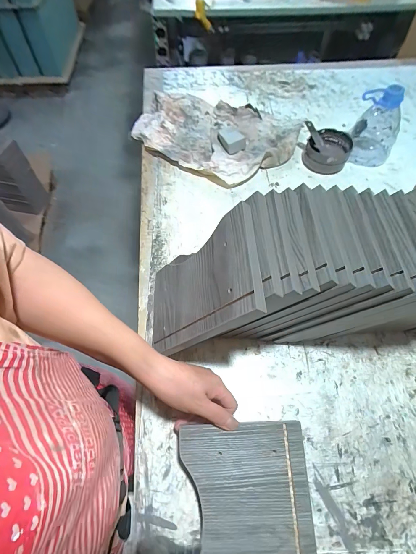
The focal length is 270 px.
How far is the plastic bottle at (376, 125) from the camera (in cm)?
54.2
